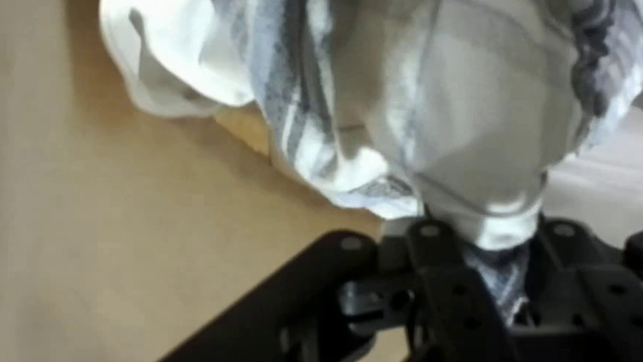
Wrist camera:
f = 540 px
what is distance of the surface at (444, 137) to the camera From where the picture was taken, the surface at (444, 137) is about 5 in away.
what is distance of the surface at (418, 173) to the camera From where the picture was taken, the surface at (418, 173) is about 5 in away.
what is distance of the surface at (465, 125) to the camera From where the picture was taken, the surface at (465, 125) is about 5 in away.
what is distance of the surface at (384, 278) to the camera From where the picture was taken, the surface at (384, 278) is about 5 in away.
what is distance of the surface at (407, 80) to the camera From where the picture was taken, the surface at (407, 80) is about 5 in away.
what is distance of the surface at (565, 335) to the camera From where the picture was taken, the surface at (565, 335) is about 4 in away.
